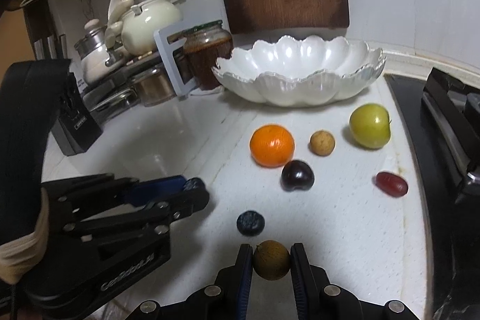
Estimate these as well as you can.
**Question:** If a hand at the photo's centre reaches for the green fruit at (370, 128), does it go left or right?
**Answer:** Right

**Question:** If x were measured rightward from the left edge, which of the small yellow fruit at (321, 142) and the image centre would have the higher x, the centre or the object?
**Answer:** The object

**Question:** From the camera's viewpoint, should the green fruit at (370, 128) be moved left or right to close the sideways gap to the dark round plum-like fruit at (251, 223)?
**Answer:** Left

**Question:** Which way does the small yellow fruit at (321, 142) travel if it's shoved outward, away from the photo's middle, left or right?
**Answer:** Right

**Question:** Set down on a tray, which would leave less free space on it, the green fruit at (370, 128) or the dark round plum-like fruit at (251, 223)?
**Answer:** The green fruit

